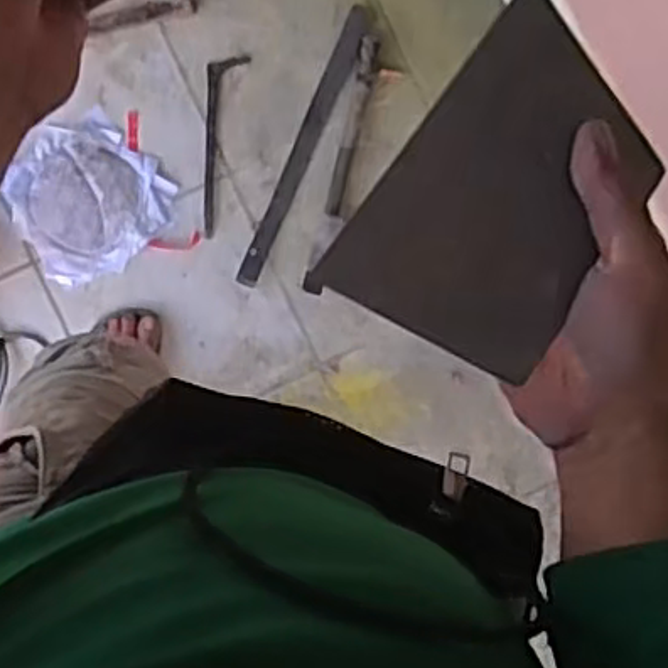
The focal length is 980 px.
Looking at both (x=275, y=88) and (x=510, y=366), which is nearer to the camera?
(x=510, y=366)

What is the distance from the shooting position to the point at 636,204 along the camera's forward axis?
0.41m

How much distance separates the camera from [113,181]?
145.1cm

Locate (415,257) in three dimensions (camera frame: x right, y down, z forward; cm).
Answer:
(3.2, -3.0, 38.5)

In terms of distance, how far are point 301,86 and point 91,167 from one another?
33.6cm

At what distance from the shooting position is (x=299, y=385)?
1461 mm

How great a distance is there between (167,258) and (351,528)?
1095 mm

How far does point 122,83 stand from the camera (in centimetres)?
147.4

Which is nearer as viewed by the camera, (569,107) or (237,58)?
(569,107)

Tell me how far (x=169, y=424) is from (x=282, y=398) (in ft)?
3.19

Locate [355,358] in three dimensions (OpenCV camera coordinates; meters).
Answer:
(0.032, 0.037, 1.466)

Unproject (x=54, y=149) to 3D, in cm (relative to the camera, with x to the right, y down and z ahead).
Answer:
(-40.3, -26.5, 143.2)

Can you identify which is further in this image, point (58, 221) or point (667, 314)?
point (58, 221)

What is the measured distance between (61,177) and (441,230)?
1.15 metres

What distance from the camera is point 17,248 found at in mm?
1425

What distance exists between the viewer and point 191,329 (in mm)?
1450

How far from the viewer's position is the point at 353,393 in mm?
1464

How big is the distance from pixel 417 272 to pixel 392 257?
12 millimetres

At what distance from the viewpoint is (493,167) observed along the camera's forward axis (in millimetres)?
390

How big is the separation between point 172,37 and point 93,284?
1.260 ft

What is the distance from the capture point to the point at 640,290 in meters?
0.39
